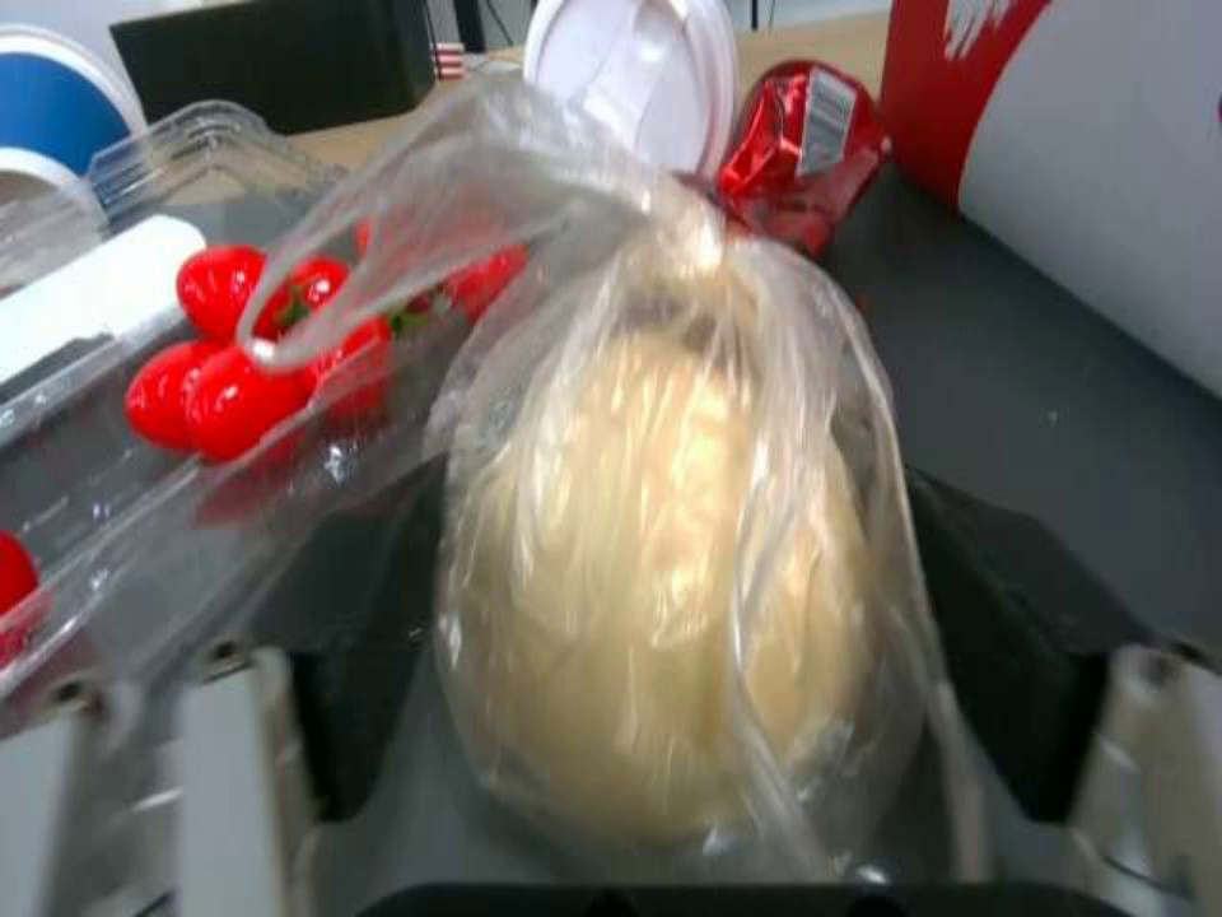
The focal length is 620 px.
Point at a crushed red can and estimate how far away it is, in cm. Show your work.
Position in the image: (808, 150)
Opposite edges: (739, 116), (864, 191)
Size in pixels = √((864 - 739)² + (191 - 116)²) = 146 px
Actual size ≈ 5.1 cm
Depth = focal length × actual size / size in pixels = 620 × 5.1 / 146 = 21.7 cm
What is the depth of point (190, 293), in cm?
19.7
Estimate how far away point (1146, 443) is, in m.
0.154
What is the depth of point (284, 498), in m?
0.178
